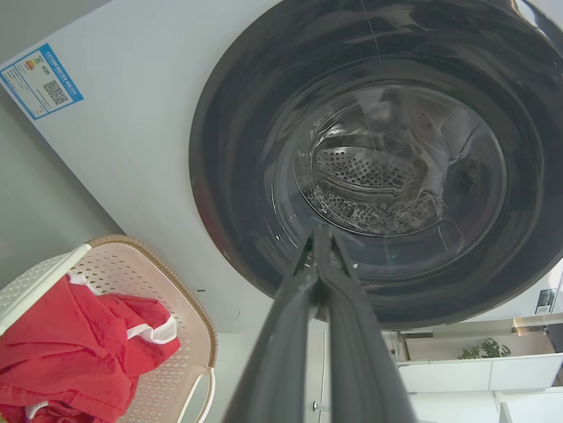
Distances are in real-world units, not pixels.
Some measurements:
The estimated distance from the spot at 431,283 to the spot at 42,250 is 597 millimeters.
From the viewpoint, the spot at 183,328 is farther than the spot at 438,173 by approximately 132 millimeters.
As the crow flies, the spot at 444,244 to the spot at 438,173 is 113 millimeters.
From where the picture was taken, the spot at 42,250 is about 458 millimeters away.
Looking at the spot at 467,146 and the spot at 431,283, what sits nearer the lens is the spot at 467,146.
